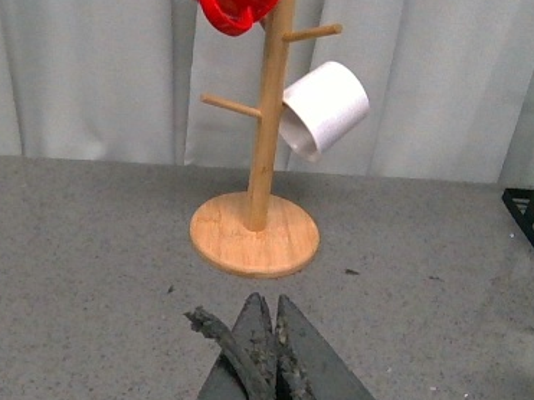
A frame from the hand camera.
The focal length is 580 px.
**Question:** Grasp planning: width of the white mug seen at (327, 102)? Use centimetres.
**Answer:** approximately 6.3 cm

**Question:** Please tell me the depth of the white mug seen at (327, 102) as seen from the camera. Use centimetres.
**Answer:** approximately 49.5 cm

